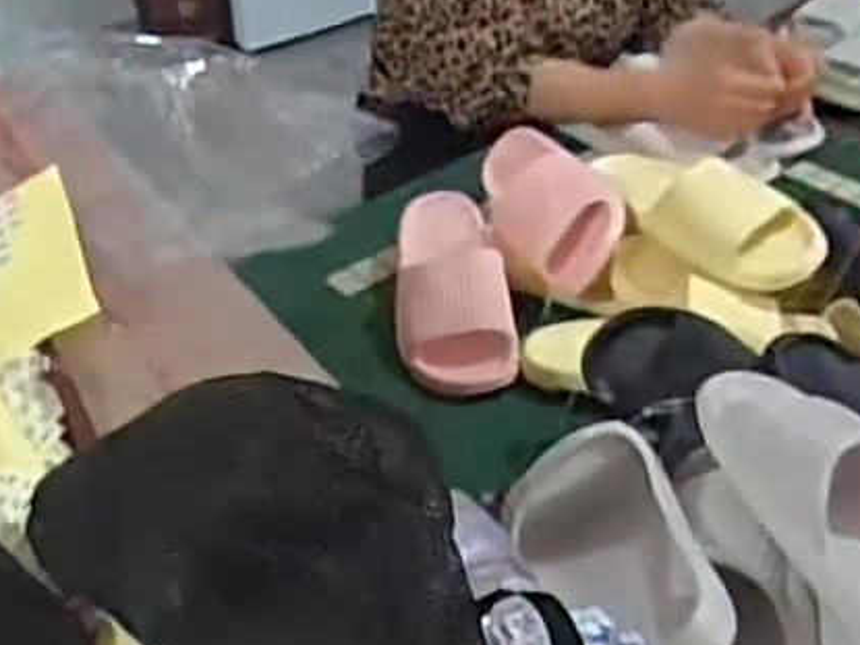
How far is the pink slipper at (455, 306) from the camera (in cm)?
111.8
